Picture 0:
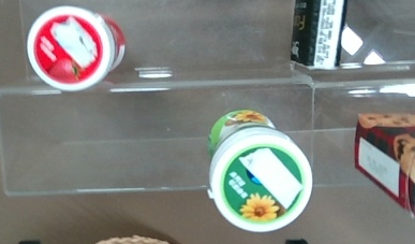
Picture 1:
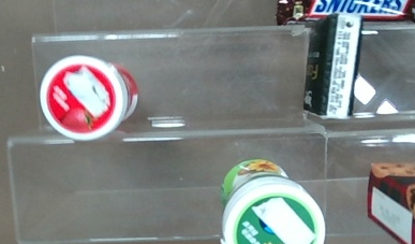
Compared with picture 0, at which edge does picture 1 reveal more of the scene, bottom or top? top
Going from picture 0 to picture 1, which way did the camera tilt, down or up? up
